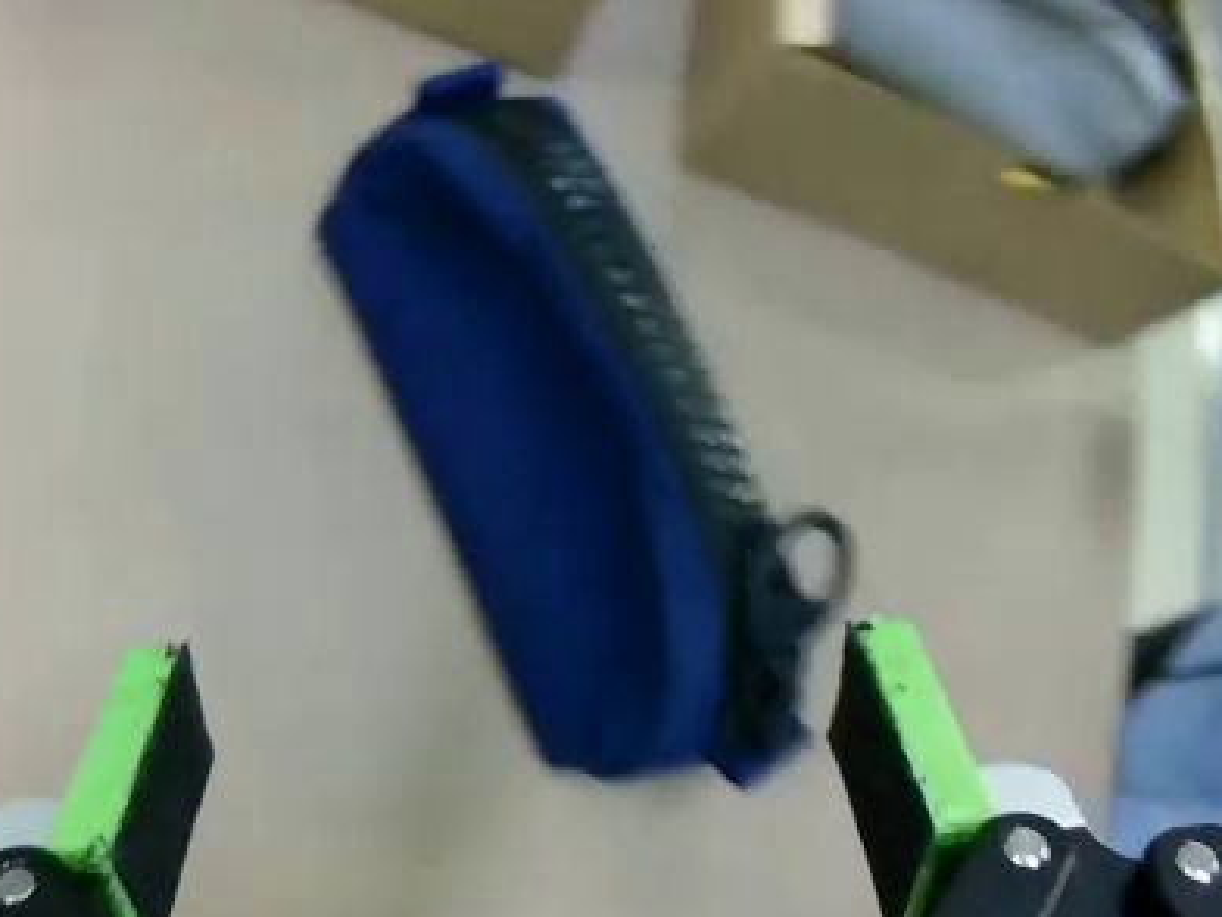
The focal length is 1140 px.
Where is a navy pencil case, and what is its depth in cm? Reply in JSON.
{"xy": [649, 612], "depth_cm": 29.9}
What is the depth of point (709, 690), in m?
0.29
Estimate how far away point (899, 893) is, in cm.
10.1
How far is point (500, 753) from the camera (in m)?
0.35
